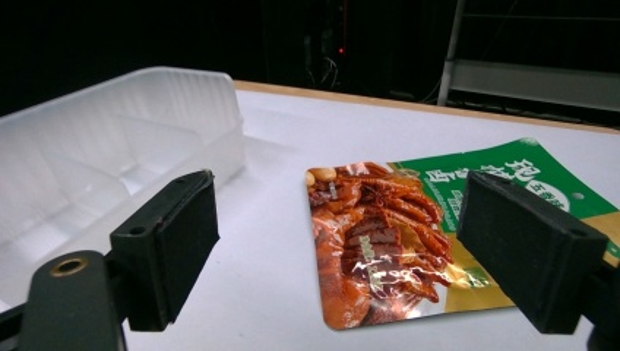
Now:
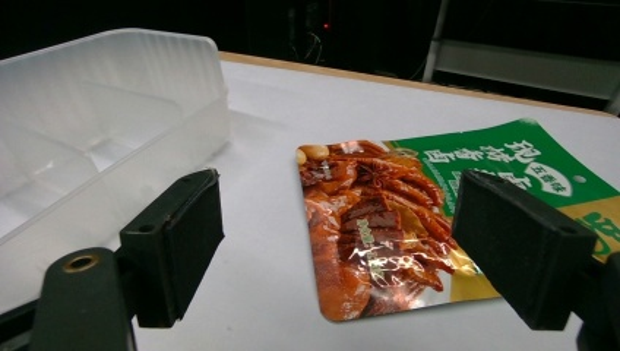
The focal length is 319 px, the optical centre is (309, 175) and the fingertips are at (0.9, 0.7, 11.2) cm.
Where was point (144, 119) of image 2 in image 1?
[169, 147]
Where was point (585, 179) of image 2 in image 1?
[583, 196]
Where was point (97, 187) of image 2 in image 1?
[128, 209]
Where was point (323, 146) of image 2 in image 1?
[331, 169]
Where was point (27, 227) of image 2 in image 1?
[67, 246]
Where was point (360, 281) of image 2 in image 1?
[361, 293]
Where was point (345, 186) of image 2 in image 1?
[350, 205]
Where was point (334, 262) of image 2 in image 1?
[337, 275]
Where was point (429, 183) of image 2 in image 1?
[429, 201]
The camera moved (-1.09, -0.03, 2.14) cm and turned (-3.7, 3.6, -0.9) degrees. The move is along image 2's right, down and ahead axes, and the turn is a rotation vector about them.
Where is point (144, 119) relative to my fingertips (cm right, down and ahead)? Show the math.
In image 1: (169, 147)
Lens distortion: small
Corrected for the turn = (169, 147) rotated by (3.7, -3.6, 0.9) degrees = (144, 122)
Parallax in y = 122 − 119 = 3 px, too small to triangulate
Depth ≈ 27.6 cm
Right of the camera = (x − centre x) × depth / focal length = (144 − 309) × 27.6 / 319 = -14.3 cm
Down from the camera = (y − centre y) × depth / focal length = (119 − 175) × 27.6 / 319 = -4.8 cm
Offset = (right, down, depth) − fingertips = (-14.3, -4.8, 27.6) − (0.9, 0.7, 11.2) = (-15.2, -5.5, 16.4) cm
Between the fingers? no
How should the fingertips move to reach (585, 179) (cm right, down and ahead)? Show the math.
In image 1: (583, 196)
Lens distortion: small
Corrected for the turn = (583, 196) rotated by (3.7, -3.6, 0.9) degrees = (549, 179)
Parallax in x = 549 − 585 = -36 px
Pixels from centre = 549 − 309 = 240 px
Depth = (focal length × move right − pixels from centre × move ahead) / parallax = (319 × (-1.09) − 240 × 2.14) / (-36) = (-347.71 − 513.6) / (-36) = -861.31 / (-36) = 23.9 cm
Right of the camera ≈ 20.9 cm
Down from the camera ≈ 0.3 cm
Offset = (right, down, depth) − fingertips = (20.9, 0.3, 23.9) − (0.9, 0.7, 11.2) = (20.0, -0.4, 12.7) cm
Between the fingers? no
